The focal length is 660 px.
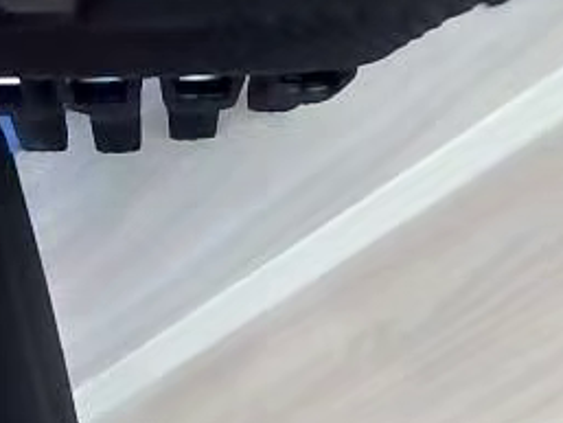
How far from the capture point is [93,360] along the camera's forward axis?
158mm

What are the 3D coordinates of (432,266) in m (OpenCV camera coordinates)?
(0.115, 0.044, 0.553)

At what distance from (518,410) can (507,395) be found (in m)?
0.012

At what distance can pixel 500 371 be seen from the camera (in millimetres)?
506

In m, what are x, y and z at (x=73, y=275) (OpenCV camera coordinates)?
(-0.058, 0.018, 0.178)

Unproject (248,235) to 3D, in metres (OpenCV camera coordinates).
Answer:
(-0.008, 0.006, 0.158)

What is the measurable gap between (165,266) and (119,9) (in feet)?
0.379

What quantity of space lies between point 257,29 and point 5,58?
2.4cm

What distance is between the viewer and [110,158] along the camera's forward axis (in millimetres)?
196

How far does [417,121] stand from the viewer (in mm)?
154

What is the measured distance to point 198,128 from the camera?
0.497 ft

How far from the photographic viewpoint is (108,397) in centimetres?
15.9

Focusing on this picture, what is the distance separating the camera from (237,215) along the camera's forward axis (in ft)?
0.536

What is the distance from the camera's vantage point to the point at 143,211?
17.9cm

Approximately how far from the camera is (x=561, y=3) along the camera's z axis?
159mm

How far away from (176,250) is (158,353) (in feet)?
0.088

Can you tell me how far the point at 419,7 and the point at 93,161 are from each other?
154 millimetres
